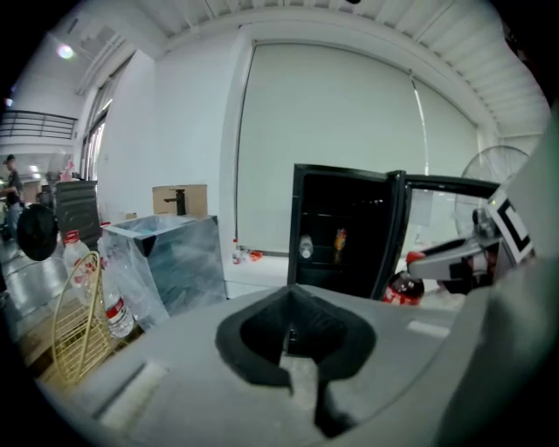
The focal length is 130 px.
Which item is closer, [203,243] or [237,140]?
[203,243]

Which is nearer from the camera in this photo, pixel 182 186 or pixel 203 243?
pixel 203 243

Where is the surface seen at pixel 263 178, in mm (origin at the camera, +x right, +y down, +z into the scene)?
(-179, -329, 1001)

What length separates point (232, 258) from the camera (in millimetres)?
950

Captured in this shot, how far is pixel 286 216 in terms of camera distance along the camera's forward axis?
1050 mm

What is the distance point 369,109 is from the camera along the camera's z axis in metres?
0.815

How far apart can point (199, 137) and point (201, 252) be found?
2.597 ft

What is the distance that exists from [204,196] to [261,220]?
469 mm

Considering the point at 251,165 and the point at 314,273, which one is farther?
the point at 251,165

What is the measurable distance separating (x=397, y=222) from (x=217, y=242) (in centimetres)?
97.4

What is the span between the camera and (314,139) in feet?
3.001

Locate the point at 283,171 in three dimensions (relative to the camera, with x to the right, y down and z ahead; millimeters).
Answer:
(-19, -377, 981)

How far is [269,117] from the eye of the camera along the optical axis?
89.7cm

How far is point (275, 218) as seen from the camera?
105.8 cm

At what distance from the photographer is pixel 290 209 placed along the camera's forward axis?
1036mm

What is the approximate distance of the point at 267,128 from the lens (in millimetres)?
918

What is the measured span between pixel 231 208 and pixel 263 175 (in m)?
0.362

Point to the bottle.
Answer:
[403, 288]
